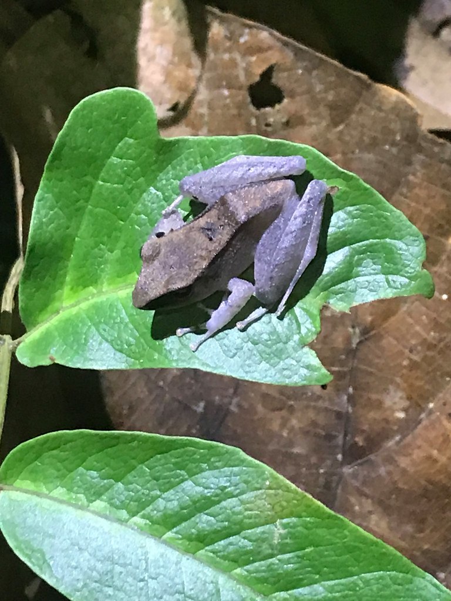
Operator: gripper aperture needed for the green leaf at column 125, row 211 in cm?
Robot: 3.3
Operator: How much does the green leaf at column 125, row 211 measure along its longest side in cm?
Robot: 5.8
